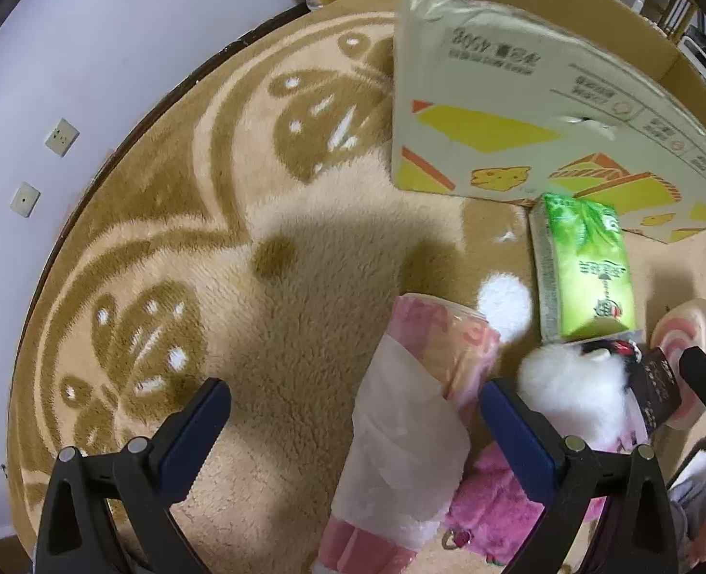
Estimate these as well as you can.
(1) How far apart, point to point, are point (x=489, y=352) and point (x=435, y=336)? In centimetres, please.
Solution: 2.5 cm.
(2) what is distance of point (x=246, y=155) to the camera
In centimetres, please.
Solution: 16.9 cm.
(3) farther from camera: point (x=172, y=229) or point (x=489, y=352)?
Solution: Point (x=172, y=229).
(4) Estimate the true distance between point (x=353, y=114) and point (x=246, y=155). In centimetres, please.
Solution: 7.3 cm.
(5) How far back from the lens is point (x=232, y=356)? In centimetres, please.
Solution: 12.8 cm.
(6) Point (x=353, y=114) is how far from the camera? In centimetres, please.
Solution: 17.1 cm.
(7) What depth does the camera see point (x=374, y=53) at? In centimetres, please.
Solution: 18.6 cm.
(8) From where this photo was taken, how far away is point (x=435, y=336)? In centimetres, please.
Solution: 11.1 cm.
